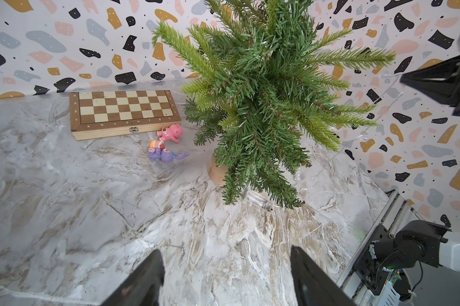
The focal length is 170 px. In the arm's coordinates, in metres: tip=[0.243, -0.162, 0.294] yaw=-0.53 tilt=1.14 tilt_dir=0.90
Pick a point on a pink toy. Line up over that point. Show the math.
Pink toy: at (172, 132)
Spot straight below the gripper: (183, 286)
Gap right in the image ≈ -0.081 m
Gap up in the image ≈ 0.310 m
Image right, in the arm's axes = (cos(yaw), sin(yaw)) = (cos(-0.53), sin(-0.53)) = (0.863, -0.506)
Image up, in the arm's axes = (-sin(yaw), cos(yaw)) = (0.506, 0.863)
Move = gap right * image right + gap up * image up = -0.081 * (0.863, -0.506) + 0.310 * (0.506, 0.863) = (0.087, 0.309) m
Goal = tip + move = (0.243, -0.162) + (0.087, 0.309) = (0.330, 0.147) m
Distance to move = sqrt(0.087^2 + 0.309^2) = 0.321 m
Lined up to begin with (within 0.02 m)? 0.321 >= 0.02, so no
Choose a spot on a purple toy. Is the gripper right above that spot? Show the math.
Purple toy: at (164, 155)
Spot straight below the gripper: (183, 286)
Gap right in the image ≈ -0.084 m
Gap up in the image ≈ 0.235 m
Image right, in the arm's axes = (cos(yaw), sin(yaw)) = (cos(-0.53), sin(-0.53)) = (0.863, -0.506)
Image up, in the arm's axes = (-sin(yaw), cos(yaw)) = (0.506, 0.863)
Move = gap right * image right + gap up * image up = -0.084 * (0.863, -0.506) + 0.235 * (0.506, 0.863) = (0.046, 0.245) m
Goal = tip + move = (0.243, -0.162) + (0.046, 0.245) = (0.289, 0.083) m
Distance to move = sqrt(0.046^2 + 0.245^2) = 0.249 m
Lined up (within 0.02 m)? 0.249 >= 0.02, so no
